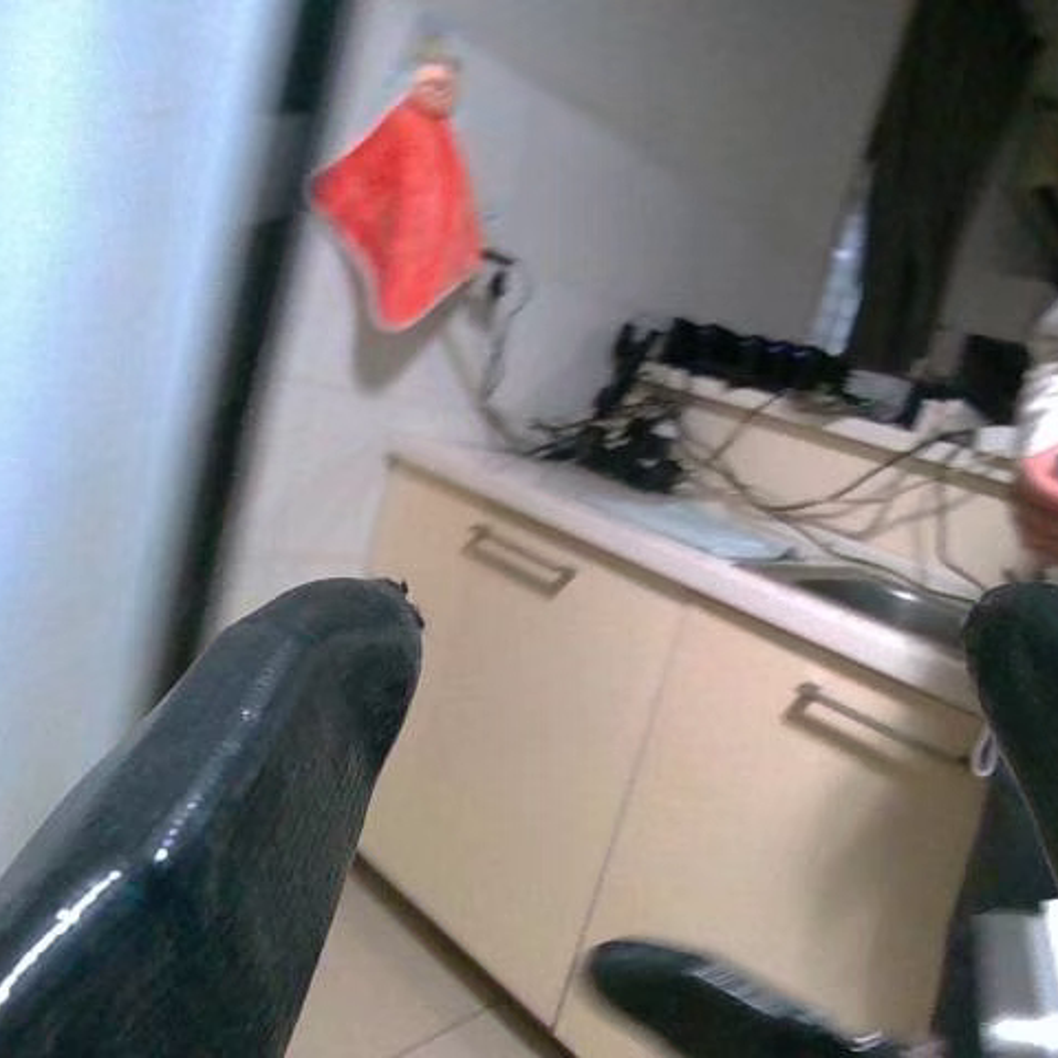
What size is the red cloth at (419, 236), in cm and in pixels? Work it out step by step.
Actual span: about 20.7 cm
Edge pixels: (369, 135), (448, 292)
Apparent span = sqrt((448 - 369)^2 + (292 - 135)^2) = 176 px
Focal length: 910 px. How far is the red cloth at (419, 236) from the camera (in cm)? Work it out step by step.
Distance = focal length * actual span / apparent span = 910 * 20.7 / 176 = 107.0 cm
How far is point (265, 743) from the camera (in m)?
0.066
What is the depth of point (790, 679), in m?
0.951
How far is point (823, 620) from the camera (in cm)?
92.8
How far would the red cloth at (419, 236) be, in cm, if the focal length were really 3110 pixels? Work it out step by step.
Distance = focal length * actual span / apparent span = 3110 * 20.7 / 176 = 365.8 cm
